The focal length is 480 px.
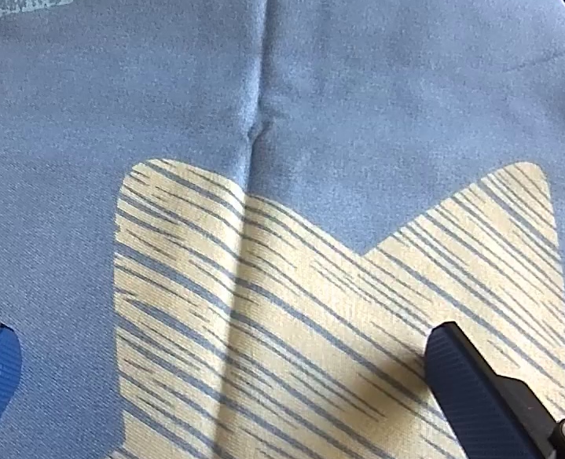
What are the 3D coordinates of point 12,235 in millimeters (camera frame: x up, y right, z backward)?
(-3, -80, -130)

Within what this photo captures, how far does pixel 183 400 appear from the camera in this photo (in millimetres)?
112

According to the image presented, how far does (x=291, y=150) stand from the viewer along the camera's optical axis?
154mm

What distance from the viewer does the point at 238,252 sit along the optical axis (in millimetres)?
135

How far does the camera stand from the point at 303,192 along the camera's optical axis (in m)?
0.147

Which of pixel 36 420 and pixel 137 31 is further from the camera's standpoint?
pixel 137 31

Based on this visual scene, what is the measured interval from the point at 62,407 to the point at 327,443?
2.61 inches

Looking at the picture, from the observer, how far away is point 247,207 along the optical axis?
14.2cm

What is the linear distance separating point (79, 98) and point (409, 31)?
12.9 centimetres

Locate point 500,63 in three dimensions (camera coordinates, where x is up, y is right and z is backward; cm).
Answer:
(6.5, 9.1, -17.5)

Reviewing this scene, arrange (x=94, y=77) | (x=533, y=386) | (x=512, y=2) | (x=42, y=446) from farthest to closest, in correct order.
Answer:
(x=512, y=2) → (x=94, y=77) → (x=533, y=386) → (x=42, y=446)

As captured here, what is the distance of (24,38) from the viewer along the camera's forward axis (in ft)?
0.538

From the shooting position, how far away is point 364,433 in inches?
4.44

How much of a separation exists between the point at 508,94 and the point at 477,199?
52 millimetres

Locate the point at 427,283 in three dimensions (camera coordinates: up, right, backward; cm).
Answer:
(-1.6, 4.2, -13.6)

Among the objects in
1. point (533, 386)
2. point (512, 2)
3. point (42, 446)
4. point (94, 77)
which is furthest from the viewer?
point (512, 2)

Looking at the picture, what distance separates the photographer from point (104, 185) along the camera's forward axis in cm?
14.2

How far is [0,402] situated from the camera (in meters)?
0.095

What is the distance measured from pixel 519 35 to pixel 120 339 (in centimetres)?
19.4

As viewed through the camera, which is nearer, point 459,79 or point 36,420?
point 36,420

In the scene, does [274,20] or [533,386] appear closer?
[533,386]

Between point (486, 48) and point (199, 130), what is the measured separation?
12.2cm

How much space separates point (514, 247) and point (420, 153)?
44 millimetres
